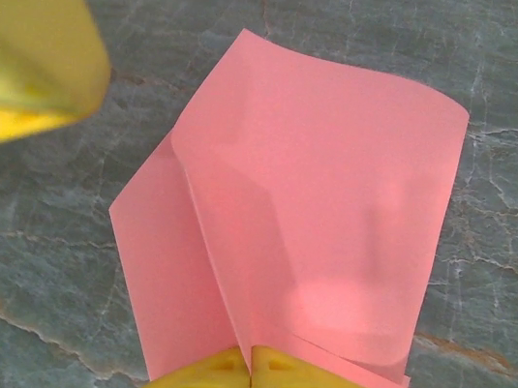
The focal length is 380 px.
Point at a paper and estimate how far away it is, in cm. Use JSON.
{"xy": [279, 225], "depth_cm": 13.3}
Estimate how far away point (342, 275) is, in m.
0.125
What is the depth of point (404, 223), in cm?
13.4
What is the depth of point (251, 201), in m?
0.139
